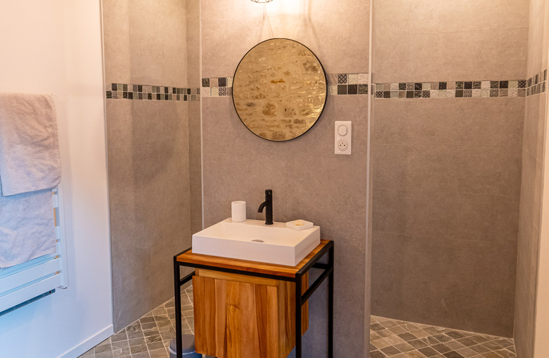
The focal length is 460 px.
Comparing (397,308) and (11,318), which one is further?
(397,308)

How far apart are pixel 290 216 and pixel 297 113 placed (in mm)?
552

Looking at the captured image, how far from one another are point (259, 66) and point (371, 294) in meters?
1.85

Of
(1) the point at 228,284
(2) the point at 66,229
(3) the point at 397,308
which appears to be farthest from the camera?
(3) the point at 397,308

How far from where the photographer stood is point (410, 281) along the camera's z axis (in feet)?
10.4

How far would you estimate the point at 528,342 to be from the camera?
91.3 inches

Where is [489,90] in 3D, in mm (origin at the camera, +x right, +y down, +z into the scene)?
(1322, -546, 2826)

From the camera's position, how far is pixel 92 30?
2.75 m

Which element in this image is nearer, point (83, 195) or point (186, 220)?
point (83, 195)

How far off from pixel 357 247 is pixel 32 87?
1.88 meters

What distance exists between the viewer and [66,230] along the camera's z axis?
265 centimetres

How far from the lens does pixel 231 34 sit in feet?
8.13

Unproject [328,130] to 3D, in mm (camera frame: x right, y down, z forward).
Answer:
(277, -249, 2359)

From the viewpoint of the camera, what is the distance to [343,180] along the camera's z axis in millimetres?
2359

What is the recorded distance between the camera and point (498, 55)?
279cm

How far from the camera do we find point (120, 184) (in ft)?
9.91

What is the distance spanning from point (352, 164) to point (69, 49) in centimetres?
172

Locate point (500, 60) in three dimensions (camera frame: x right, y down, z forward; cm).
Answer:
(138, -72, 279)

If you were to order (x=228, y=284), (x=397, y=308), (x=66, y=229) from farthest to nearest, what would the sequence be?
(x=397, y=308) > (x=66, y=229) > (x=228, y=284)

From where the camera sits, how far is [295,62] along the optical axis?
92.0 inches

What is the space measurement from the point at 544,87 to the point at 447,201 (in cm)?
105

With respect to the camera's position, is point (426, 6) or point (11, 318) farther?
point (426, 6)

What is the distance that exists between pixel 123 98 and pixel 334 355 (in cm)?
203
